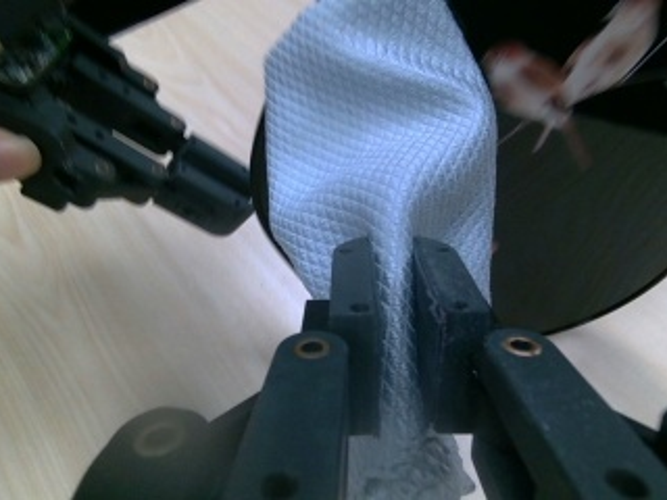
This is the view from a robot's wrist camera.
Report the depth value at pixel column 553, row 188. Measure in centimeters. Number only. 17.9
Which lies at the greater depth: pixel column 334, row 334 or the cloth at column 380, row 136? cloth at column 380, row 136
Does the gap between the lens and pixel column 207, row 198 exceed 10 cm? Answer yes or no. yes
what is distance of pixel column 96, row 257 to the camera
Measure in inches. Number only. 12.1
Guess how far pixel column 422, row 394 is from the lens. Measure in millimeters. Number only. 86
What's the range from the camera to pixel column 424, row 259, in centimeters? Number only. 8.5
